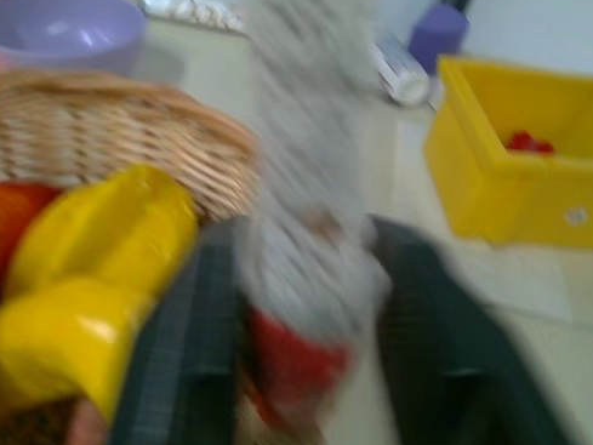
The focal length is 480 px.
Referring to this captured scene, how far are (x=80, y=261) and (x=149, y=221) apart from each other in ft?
0.115

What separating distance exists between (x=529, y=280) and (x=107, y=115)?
29.1 cm

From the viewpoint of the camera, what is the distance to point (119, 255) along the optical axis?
188 mm

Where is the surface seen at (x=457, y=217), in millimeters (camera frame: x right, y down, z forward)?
(114, -4, 351)

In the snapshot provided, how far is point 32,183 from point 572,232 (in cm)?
34.6

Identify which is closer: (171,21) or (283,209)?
(283,209)

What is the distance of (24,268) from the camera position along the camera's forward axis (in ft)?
0.588

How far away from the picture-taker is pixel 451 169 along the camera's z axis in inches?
14.37

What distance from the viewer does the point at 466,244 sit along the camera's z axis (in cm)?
35.8

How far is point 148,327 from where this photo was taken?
0.199 feet

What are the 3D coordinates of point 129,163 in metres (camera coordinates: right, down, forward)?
(-0.082, -0.029, 0.228)

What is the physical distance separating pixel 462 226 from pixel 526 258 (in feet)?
0.184

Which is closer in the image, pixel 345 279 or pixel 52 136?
pixel 345 279

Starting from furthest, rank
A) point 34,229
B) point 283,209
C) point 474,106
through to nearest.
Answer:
point 474,106 > point 34,229 > point 283,209

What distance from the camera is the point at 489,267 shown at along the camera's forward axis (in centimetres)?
34.4

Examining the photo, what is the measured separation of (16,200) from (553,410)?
209mm

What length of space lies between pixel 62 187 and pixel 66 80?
5.1 cm

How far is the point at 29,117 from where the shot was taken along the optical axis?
0.216 m

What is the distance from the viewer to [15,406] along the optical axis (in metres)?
0.152

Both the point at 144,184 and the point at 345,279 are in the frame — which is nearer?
the point at 345,279

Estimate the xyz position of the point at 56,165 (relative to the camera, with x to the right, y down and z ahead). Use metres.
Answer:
(-0.117, -0.028, 0.225)

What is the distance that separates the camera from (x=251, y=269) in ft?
0.211

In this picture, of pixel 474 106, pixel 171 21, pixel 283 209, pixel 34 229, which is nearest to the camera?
pixel 283 209
